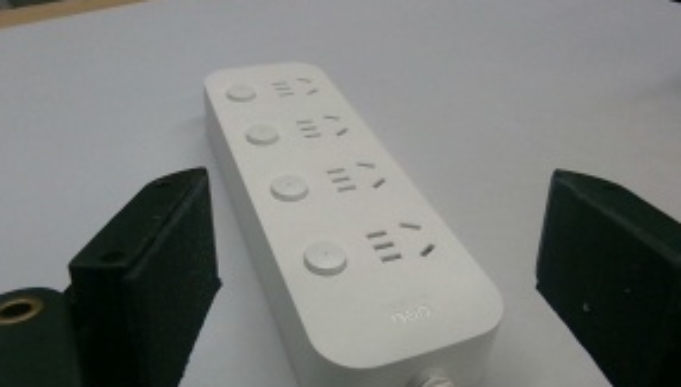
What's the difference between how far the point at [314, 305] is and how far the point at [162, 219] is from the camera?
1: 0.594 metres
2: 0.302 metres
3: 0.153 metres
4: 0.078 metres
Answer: 4
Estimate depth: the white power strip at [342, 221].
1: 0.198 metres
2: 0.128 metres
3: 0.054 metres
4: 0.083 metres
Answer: 1
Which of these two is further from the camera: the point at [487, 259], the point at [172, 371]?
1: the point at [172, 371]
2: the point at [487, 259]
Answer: 2
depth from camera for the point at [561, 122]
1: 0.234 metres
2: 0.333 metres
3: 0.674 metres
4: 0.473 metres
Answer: 2
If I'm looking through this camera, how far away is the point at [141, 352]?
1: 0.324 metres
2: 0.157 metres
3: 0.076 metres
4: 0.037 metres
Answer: 3
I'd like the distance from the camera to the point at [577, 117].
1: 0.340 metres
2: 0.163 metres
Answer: 1
